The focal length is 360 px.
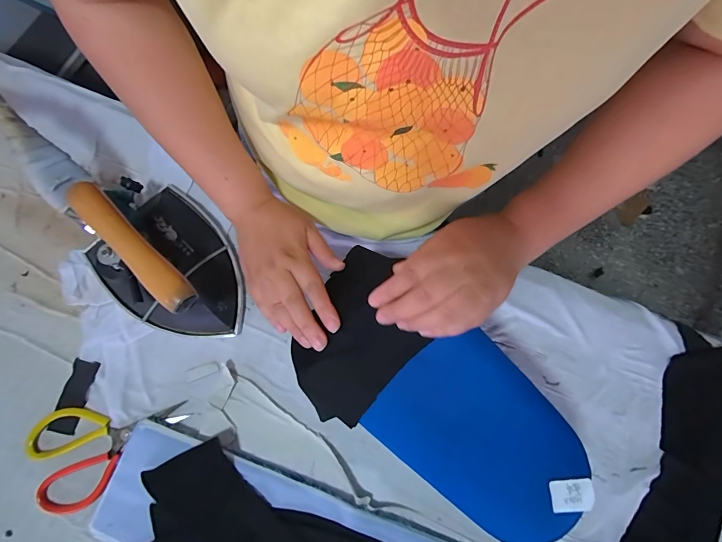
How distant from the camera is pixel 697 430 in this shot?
1.417 feet

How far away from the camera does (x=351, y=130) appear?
0.255 meters

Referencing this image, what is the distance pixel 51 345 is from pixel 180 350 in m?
0.157

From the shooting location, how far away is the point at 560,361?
0.453m

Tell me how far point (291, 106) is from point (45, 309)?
0.448 m

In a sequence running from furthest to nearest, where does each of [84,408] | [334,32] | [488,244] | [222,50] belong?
[84,408], [488,244], [222,50], [334,32]

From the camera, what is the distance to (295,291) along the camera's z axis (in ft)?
1.072

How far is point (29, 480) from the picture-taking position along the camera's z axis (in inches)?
16.32

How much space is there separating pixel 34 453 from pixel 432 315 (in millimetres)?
471

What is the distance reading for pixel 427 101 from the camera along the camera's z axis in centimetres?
20.8

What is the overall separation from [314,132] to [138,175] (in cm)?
35.9

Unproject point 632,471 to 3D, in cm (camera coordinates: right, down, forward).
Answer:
(32.2, 23.7, 42.6)

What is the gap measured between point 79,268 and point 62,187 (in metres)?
0.113

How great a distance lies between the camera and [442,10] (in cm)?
16.8

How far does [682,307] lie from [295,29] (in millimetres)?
1696

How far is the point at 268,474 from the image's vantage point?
0.402 metres

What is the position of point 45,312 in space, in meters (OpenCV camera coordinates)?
(-0.396, 0.052, 0.452)

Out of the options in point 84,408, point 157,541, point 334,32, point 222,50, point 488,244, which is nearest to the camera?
point 334,32

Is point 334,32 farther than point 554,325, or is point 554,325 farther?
point 554,325

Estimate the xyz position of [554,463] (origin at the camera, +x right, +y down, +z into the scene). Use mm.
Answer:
(166, 165, 308)

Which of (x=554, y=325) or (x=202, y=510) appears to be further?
(x=554, y=325)

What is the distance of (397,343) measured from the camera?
1.059 feet

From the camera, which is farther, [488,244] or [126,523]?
[126,523]
